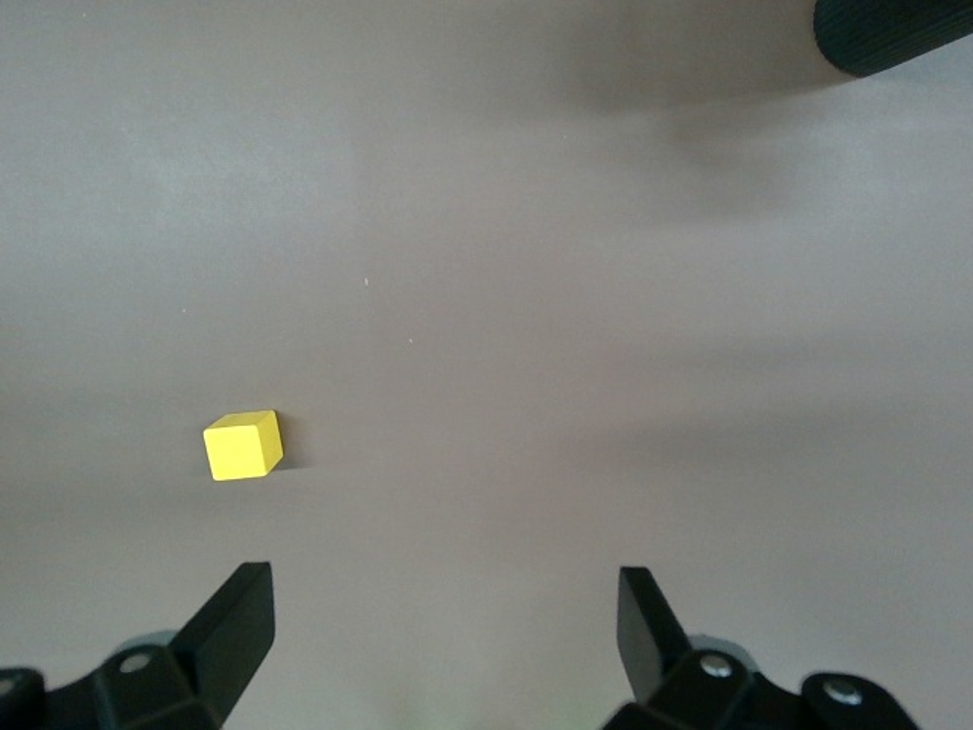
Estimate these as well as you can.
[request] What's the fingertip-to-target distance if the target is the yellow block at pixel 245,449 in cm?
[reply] 40.9 cm
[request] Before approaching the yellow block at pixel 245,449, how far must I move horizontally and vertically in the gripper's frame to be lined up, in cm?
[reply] left 20.2 cm, down 5.3 cm
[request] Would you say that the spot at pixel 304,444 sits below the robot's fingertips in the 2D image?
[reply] no
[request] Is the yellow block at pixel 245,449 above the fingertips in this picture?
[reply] yes
